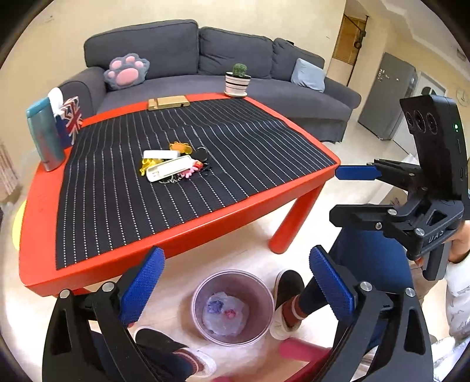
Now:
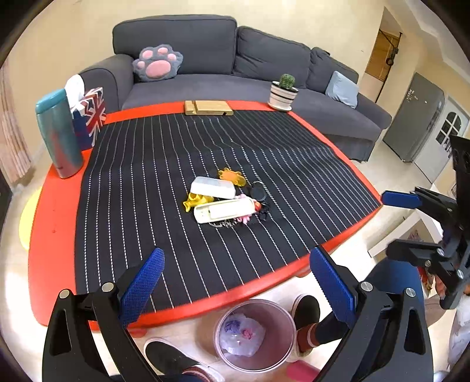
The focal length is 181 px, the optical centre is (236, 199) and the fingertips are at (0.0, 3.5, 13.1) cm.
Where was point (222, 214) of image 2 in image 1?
[167, 172]
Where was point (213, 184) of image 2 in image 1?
[162, 152]
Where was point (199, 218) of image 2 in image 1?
[151, 178]
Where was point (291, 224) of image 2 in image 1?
[232, 178]
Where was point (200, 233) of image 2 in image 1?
[152, 189]
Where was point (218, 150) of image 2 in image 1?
[172, 131]
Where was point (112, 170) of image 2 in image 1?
[88, 158]
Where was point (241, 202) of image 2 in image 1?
[182, 159]
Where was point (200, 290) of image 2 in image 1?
[148, 230]
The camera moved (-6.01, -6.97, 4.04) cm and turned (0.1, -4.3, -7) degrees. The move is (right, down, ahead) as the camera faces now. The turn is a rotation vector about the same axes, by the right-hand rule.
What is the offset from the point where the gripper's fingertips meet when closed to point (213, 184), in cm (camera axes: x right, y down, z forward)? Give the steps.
Match in image 1: (162, 152)
Lens distortion: too large to triangulate
Depth ≈ 22.9 cm
Right of the camera = (x - centre x) * depth / focal length = (213 - 236) * 22.9 / 181 = -2.9 cm
Down from the camera = (y - centre y) * depth / focal length = (184 - 199) * 22.9 / 181 = -1.9 cm
From the fingertips = (right, down, depth) - fingertips = (-2.9, -1.9, 22.9) - (0.0, 3.5, 13.1) = (-2.9, -5.4, 9.8) cm
Between the fingers? no
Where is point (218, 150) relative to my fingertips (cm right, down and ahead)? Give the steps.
Match in image 1: (172, 131)
Lens distortion: too large to triangulate
Depth ≈ 31.4 cm
Right of the camera ≈ -3.3 cm
Down from the camera ≈ -8.6 cm
From the fingertips = (right, down, depth) - fingertips = (-3.3, -8.6, 31.4) - (0.0, 3.5, 13.1) = (-3.3, -12.1, 18.3) cm
Between the fingers? no
